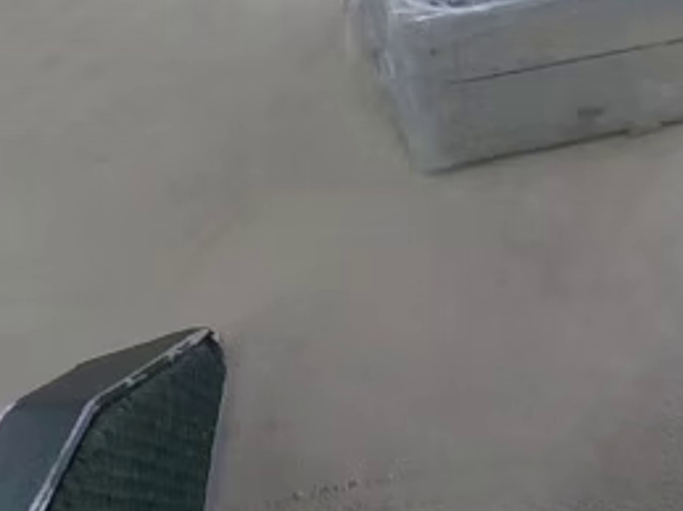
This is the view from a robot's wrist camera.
**Question:** Compute the norm of the vector from the surface at x=365, y=380 to the surface at x=510, y=135. Give it in centimeters. Say it as you would aloud.
**Answer:** four centimetres

**Question:** Let me know the depth of the surface at x=679, y=409. Give it in centimeters. Say it as you would aloud.
**Answer:** ten centimetres

**Question:** Can you see whether the surface at x=207, y=59 or the surface at x=623, y=56 is farther from the camera?
**Answer:** the surface at x=207, y=59

**Question:** depth from camera for the surface at x=365, y=380
Give it in centimeters. Say it as you would aloud.
**Answer:** eleven centimetres

**Question:** If I'm looking through this camera, how far away is the surface at x=510, y=135? Give it in centimeters. Say it as you would aloud.
**Answer:** twelve centimetres

**Question:** What's the range from the camera to the surface at x=278, y=314? Give it in centimeters. Say it as you would aloud.
**Answer:** eleven centimetres

**Question:** Calculate the distance from the surface at x=679, y=409 to the surface at x=212, y=362. Give it in centimeters. Say it as you would aloud.
**Answer:** five centimetres

